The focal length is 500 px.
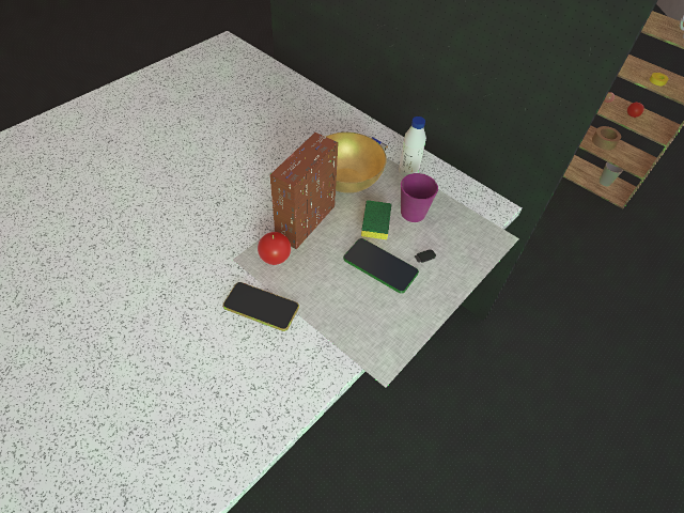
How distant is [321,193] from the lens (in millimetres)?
1089

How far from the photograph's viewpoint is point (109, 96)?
1.41 metres

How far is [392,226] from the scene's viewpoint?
1168 mm

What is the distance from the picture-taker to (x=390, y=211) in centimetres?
116.1

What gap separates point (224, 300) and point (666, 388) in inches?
64.79

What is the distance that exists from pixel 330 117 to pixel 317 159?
0.45 m

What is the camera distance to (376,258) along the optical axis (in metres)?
1.10

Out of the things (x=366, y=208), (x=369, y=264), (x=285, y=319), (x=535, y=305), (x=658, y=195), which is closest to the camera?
(x=285, y=319)

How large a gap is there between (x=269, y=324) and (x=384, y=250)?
303mm

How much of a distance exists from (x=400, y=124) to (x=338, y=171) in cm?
47.7

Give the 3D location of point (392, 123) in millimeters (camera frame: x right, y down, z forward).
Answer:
(167, -438, 1662)

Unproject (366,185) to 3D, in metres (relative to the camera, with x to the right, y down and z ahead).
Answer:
(0.055, -0.164, 1.163)

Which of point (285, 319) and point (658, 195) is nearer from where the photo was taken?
point (285, 319)

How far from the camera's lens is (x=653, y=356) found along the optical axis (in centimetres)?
187.9

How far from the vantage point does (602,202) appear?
2.36 m

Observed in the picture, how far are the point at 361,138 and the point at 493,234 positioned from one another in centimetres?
39.5

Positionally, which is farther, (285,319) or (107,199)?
(107,199)

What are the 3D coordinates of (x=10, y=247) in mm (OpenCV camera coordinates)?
(-711, -19, 1081)

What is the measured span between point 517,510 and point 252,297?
3.664ft

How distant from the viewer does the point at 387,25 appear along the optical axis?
4.747 ft

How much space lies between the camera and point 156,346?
957 millimetres

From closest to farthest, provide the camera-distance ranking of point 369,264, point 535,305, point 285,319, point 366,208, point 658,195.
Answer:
point 285,319
point 369,264
point 366,208
point 535,305
point 658,195
